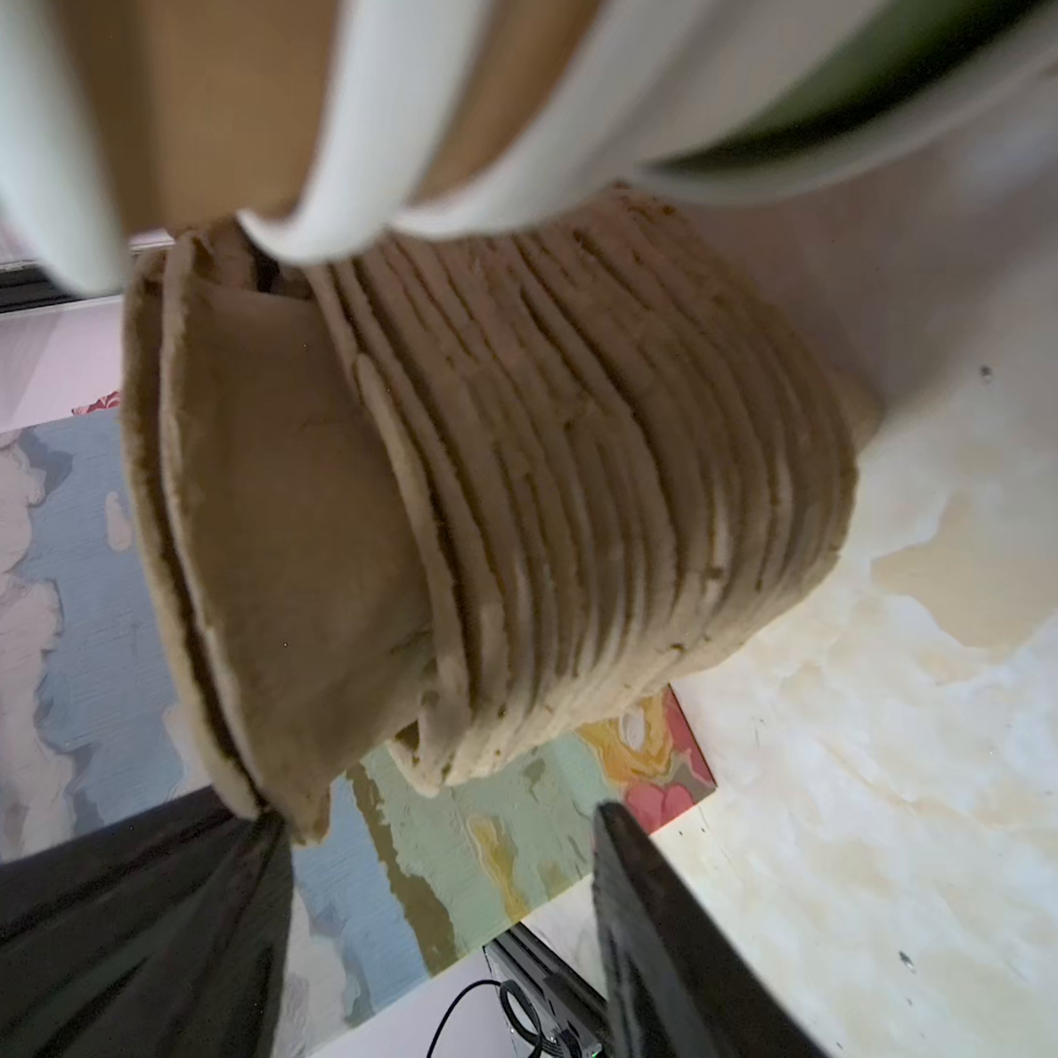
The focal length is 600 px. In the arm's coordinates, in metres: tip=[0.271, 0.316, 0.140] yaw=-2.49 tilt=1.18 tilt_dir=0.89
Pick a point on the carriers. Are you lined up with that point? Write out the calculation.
Carriers: at (579, 544)
Where the gripper would land if it went straight down: (974, 600)
Offset right in the picture ≈ -0.016 m
Offset up in the picture ≈ 0.037 m
Picture right, in the arm's axes = (cos(yaw), sin(yaw)) = (cos(-2.49), sin(-2.49)) = (-0.795, -0.606)
Picture up, in the arm's axes = (-sin(yaw), cos(yaw)) = (0.606, -0.795)
Move = offset right × picture right + offset up × picture up = -0.016 × (-0.795, -0.606) + 0.037 × (0.606, -0.795) = (0.035, -0.020) m
New position = tip + move = (0.271, 0.316) + (0.035, -0.020) = (0.306, 0.296) m
Length of the move = √(0.035² + (-0.020)²) = 0.040 m
Lined up (within 0.02 m)? 0.040 ≥ 0.02, so no
